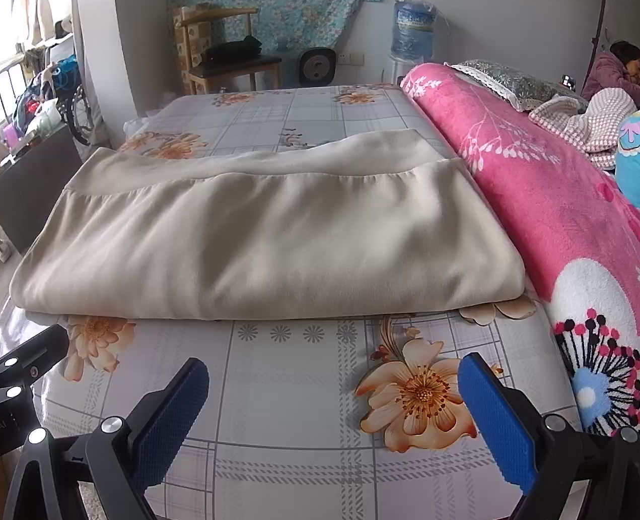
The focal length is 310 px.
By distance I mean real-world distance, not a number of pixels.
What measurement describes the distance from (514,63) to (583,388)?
7.608 feet

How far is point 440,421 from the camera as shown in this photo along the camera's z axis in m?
0.170

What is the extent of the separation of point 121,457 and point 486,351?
0.220 m

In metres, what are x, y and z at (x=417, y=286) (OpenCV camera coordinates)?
(0.068, 0.019, 0.210)

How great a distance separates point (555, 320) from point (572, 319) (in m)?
0.016

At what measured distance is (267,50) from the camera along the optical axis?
64.94 inches

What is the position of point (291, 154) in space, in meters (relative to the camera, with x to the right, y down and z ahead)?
(-0.032, -0.119, 0.334)

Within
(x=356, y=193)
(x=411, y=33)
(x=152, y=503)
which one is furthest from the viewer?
(x=411, y=33)

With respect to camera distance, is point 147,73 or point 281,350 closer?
point 281,350

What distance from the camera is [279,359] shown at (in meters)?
0.211

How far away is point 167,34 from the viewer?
56.12 inches

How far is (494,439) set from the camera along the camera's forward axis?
0.066 metres

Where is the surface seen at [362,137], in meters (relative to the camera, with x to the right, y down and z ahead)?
(0.049, -0.144, 0.342)

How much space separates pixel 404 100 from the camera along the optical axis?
565mm

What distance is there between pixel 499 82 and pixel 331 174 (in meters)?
0.602

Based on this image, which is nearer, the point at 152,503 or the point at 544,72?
the point at 152,503

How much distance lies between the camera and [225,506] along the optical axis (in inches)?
5.40

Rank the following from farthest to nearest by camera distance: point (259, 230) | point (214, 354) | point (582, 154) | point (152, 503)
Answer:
point (582, 154), point (259, 230), point (214, 354), point (152, 503)

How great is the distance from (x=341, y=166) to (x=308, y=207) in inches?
2.75

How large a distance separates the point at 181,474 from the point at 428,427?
164 millimetres

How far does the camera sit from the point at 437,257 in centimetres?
22.4

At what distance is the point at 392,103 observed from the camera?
54.3 cm

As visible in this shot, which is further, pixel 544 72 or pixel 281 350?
pixel 544 72
